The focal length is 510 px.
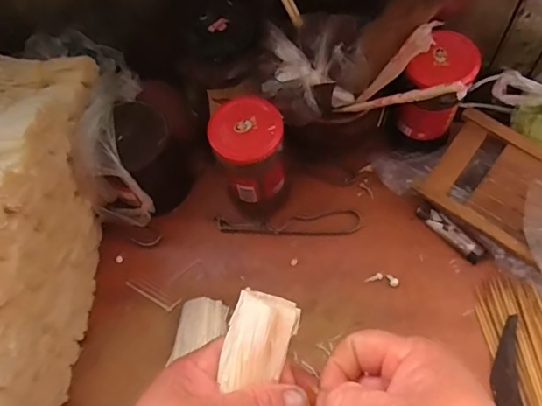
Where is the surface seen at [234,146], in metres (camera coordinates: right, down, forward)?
(-0.031, -0.048, 0.431)

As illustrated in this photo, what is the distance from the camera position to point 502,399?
450 mm

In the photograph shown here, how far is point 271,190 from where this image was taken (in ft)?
1.64

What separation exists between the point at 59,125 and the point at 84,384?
250 mm

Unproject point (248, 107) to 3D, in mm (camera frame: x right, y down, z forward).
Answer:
(-20, -83, 444)

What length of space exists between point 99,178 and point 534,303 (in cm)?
42.0

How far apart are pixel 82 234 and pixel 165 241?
8.6cm

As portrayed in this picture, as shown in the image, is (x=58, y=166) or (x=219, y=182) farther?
(x=219, y=182)

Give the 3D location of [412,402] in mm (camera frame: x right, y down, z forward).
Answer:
(70, 99, 253)

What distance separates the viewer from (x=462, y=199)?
20.37 inches

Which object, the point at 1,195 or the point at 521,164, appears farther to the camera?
the point at 521,164

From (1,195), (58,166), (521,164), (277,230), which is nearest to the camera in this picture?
(1,195)

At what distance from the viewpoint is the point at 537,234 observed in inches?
18.77

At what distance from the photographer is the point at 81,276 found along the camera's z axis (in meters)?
0.49

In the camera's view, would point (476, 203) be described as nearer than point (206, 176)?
Yes

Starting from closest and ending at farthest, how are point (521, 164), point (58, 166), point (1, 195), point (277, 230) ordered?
point (1, 195) < point (58, 166) < point (521, 164) < point (277, 230)

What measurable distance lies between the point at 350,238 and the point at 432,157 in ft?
0.39

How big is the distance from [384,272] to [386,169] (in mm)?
111

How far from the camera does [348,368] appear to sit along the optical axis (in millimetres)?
298

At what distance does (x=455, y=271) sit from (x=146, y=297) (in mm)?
311

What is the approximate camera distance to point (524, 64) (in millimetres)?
503

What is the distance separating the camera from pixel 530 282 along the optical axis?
48.2cm

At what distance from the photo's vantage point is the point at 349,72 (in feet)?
1.47
